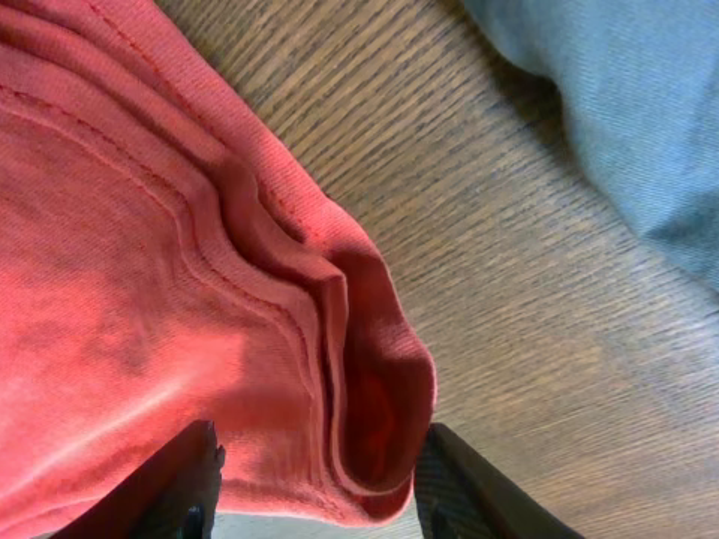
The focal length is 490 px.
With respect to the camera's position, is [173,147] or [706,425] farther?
[706,425]

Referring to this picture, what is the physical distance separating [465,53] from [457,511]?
0.077 metres

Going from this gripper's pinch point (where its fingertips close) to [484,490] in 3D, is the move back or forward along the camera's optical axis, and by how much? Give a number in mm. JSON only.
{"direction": "back", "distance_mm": 28}

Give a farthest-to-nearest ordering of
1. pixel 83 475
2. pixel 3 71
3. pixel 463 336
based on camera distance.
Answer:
pixel 83 475 > pixel 463 336 > pixel 3 71

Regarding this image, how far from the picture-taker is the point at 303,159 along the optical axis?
0.103m

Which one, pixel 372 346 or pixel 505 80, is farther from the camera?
pixel 372 346

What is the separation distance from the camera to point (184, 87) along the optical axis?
9.3 cm

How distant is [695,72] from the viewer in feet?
0.255

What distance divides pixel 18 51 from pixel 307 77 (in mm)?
57

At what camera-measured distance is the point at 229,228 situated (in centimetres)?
10.8

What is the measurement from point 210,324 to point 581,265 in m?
0.091

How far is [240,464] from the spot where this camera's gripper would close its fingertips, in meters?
0.066

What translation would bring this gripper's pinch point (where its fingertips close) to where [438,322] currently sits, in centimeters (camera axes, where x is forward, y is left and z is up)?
(3.5, -2.9, 2.1)

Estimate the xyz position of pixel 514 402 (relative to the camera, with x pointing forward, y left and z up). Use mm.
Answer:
(147, -45, -39)

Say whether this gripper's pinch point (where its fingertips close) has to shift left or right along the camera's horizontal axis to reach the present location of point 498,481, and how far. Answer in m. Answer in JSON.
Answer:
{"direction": "right", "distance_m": 0.028}

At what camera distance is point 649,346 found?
130 millimetres

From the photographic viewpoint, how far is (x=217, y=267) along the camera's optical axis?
11.0 cm

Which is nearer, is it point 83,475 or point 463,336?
point 463,336

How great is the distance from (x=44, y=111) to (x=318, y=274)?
6.7cm

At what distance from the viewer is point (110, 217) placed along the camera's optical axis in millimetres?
109

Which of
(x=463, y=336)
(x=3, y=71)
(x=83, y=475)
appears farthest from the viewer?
(x=83, y=475)

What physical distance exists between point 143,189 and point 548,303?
10.0cm

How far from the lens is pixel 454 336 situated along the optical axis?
5.22 inches

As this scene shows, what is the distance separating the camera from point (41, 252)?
11.4 cm

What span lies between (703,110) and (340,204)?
66 millimetres

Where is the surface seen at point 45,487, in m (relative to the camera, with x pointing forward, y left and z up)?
(0.166, 0.114, -0.080)

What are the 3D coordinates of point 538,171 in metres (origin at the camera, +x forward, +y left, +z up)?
(0.103, -0.036, 0.020)
